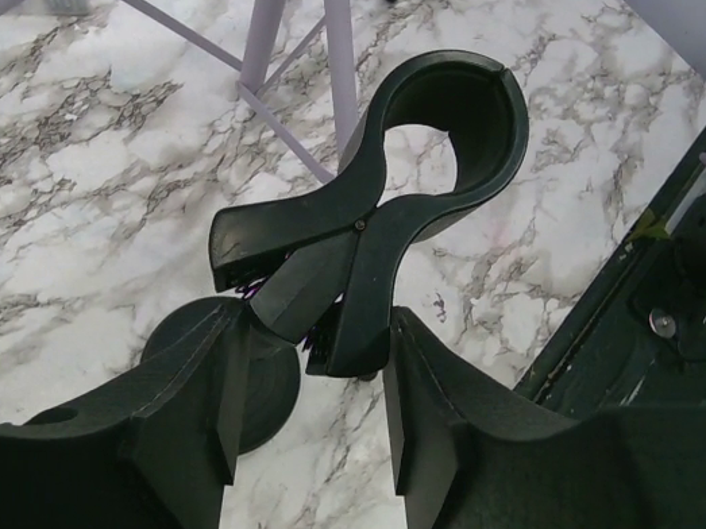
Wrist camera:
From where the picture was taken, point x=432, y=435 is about 7.6 centimetres away.
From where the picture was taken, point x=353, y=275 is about 13.0 centimetres away.
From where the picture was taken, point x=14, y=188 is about 36.8 centimetres away.
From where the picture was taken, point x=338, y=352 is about 12.7 centimetres away.
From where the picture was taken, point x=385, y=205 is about 13.3 centimetres away.
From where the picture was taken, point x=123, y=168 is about 39.9 centimetres away.
